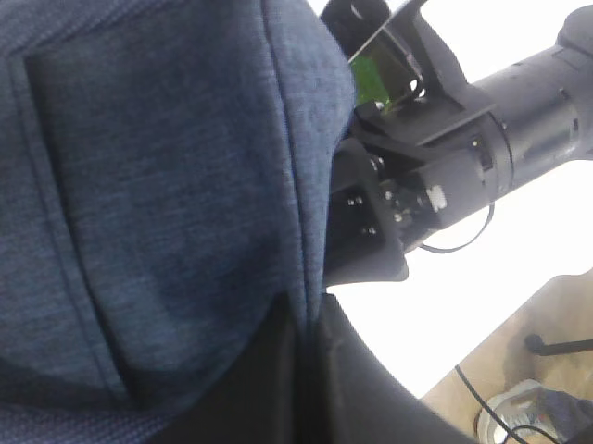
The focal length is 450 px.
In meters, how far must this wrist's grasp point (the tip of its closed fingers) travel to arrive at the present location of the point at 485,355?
1.520

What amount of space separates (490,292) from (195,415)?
0.411m

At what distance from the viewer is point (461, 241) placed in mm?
412

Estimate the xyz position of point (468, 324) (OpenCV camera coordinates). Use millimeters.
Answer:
(155, 106, 414)

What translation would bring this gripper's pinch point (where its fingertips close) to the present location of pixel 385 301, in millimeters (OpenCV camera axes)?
(71, 46, 254)

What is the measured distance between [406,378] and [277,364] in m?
0.339

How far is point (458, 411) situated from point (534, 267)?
1115 millimetres

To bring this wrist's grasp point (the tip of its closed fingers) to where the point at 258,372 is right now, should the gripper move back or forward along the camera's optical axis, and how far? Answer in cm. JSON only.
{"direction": "back", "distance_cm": 4.0}

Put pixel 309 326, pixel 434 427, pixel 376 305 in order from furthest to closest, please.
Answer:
pixel 376 305
pixel 309 326
pixel 434 427

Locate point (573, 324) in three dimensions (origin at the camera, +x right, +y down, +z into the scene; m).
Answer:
(0.976, 0.415, 1.624)

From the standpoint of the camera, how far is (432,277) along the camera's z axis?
1.297 feet

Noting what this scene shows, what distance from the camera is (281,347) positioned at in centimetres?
8.9

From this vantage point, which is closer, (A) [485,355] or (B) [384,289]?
(B) [384,289]

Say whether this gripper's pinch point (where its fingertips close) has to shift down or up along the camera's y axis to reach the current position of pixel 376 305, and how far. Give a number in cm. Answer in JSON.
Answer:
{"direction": "down", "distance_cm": 4.9}

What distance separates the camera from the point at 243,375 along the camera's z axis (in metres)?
0.080

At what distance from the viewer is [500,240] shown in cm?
43.1

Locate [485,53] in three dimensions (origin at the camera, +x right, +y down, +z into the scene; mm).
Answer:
(172, -140, 417)

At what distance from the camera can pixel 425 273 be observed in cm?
39.2

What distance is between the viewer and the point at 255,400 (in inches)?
2.84

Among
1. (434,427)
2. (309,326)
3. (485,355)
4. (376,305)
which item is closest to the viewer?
(434,427)

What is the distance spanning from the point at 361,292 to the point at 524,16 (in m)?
0.308

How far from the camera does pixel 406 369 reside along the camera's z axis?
38.5 centimetres

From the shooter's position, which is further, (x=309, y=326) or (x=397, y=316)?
(x=397, y=316)

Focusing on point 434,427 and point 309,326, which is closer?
point 434,427

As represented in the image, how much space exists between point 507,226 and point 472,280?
0.066 metres

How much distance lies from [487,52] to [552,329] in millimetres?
1474

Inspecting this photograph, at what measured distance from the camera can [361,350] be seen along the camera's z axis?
88 millimetres
